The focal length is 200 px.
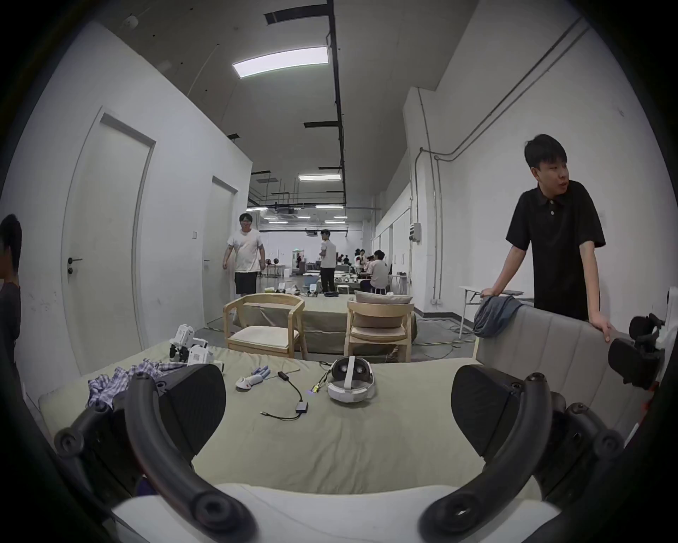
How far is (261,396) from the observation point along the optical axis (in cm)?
65.8

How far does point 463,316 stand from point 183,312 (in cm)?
385.9

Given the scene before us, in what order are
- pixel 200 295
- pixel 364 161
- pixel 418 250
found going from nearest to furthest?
pixel 200 295, pixel 418 250, pixel 364 161

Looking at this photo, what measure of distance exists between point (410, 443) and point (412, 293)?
4.060 meters

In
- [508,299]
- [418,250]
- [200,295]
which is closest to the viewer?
[508,299]

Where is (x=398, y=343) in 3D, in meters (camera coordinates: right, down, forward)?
(0.483, 0.582, 1.546)

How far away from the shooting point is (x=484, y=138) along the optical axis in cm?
216.2

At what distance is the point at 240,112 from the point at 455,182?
5713 mm

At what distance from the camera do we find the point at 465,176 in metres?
2.943

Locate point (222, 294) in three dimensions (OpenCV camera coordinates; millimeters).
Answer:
(-2019, 379, 3084)

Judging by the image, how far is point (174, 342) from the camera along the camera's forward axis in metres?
0.782

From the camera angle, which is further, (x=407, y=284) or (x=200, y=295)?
(x=407, y=284)

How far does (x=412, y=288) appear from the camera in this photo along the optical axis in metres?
4.304

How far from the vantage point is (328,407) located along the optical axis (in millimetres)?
640

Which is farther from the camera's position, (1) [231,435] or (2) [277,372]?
(2) [277,372]

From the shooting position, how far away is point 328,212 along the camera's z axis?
7667 millimetres

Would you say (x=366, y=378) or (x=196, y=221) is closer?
(x=366, y=378)

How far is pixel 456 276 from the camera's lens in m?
3.486

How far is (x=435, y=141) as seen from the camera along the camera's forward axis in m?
3.393

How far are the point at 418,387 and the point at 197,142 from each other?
3405mm

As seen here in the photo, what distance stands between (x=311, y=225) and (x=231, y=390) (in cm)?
753.4

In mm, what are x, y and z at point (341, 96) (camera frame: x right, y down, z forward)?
(56, -4407, 3776)

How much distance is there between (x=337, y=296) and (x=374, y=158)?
614.0 cm
